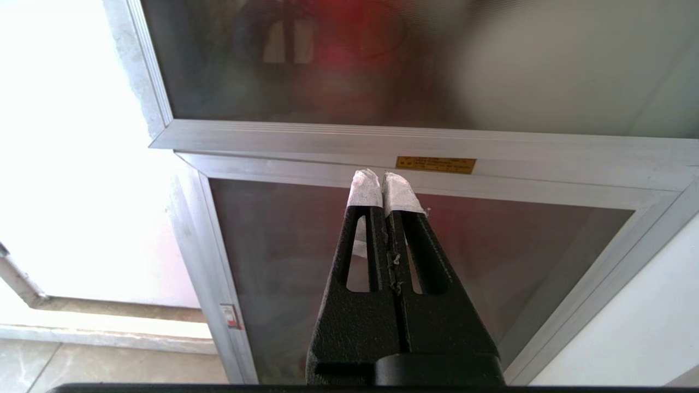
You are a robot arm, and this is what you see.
Which is the far one, the small red label @ 230,315 or the yellow label @ 435,164? Reply in plain English.
Out of the small red label @ 230,315 and the yellow label @ 435,164, the one further from the camera is the small red label.
distance camera the spot at pixel 428,169
(in millimetres) Reply in plain English.
The range from the camera to the spot at pixel 428,169 is 404 millimetres.
What's the distance from my viewpoint to the spot at pixel 185,305? (in millimetres) Reply in plain English.
In camera coordinates, the spot at pixel 185,305 has a depth of 1059 millimetres.
